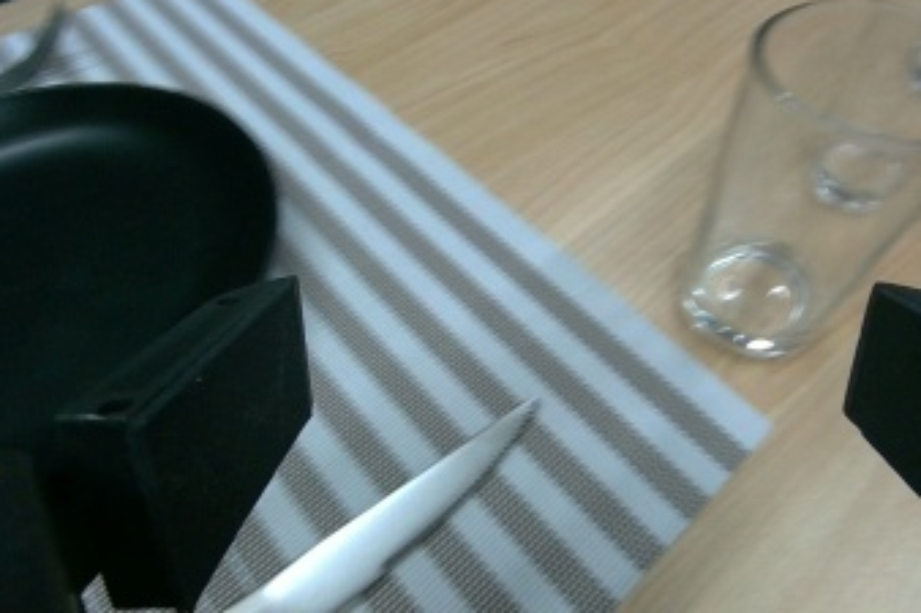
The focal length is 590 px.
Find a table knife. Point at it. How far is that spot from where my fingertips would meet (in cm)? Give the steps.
Where the fingertips would meet: at (573, 325), depth ~ 11.4 cm
Table knife: at (396, 519), depth ~ 19.0 cm
Ahead = object depth - fingertip depth = 19.0 - 11.4 = 7.6 cm
Right of the fingertips ~ -5.0 cm
Down from the fingertips ~ 6.7 cm
Straight-line distance = sqrt(ahead**2 + right**2 + down**2) = sqrt(7.6**2 + (-5.0)**2 + 6.7**2) = 11.3 cm
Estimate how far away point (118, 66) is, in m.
0.335
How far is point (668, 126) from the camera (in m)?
0.303
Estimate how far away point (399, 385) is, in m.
0.221
